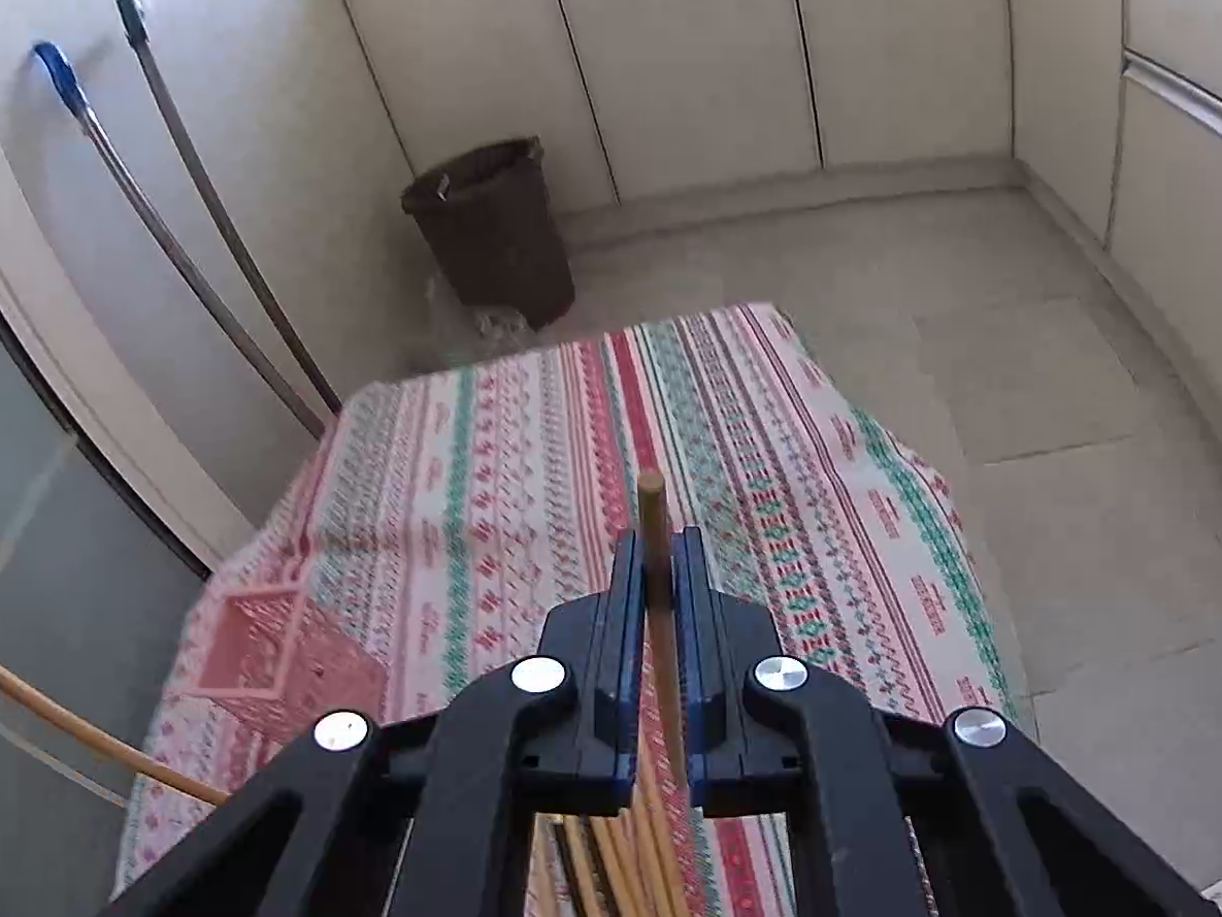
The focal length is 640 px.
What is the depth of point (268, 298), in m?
0.688
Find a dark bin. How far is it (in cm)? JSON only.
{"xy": [484, 219], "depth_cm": 96.3}
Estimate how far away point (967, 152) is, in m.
1.094
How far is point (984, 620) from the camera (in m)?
0.315
